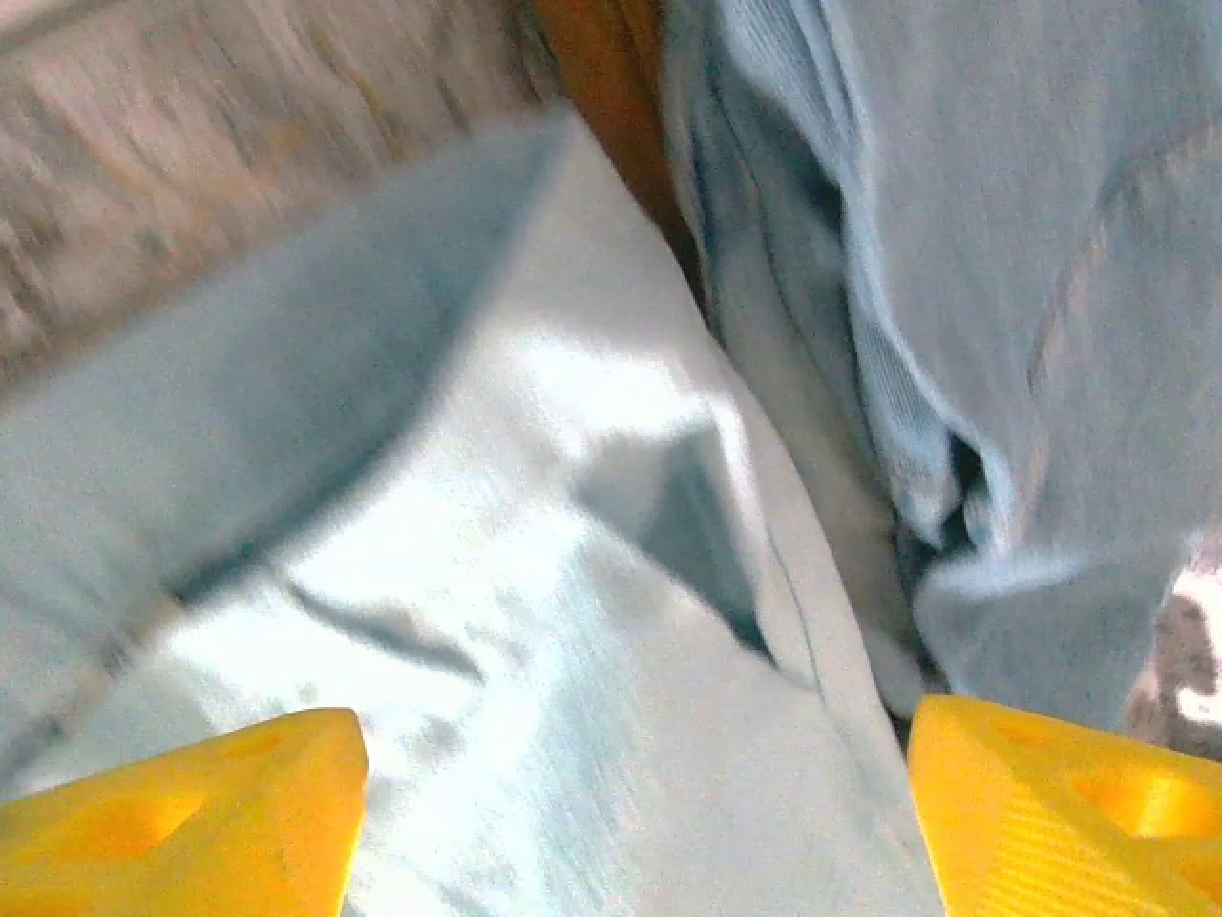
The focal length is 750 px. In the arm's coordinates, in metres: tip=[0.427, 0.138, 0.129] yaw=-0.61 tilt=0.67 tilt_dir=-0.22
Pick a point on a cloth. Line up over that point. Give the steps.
Cloth: at (957, 195)
Where the gripper would land: (403, 562)
Gap right in the picture ≈ 0.110 m
Gap up in the picture ≈ 0.075 m
Picture right, in the arm's axes = (cos(yaw), sin(yaw)) = (cos(-0.61), sin(-0.61)) = (0.820, -0.573)
Picture up, in the arm's axes = (-sin(yaw), cos(yaw)) = (0.573, 0.820)
Move = gap right · picture right + gap up · picture up = 0.110 · (0.820, -0.573) + 0.075 · (0.573, 0.820) = (0.133, -0.002) m
Goal = tip + move = (0.427, 0.138) + (0.133, -0.002) = (0.560, 0.136) m
Distance to move = √(0.133² + (-0.002)²) = 0.133 m
Lined up before moving (within 0.02 m)? 0.133 ≥ 0.02, so no
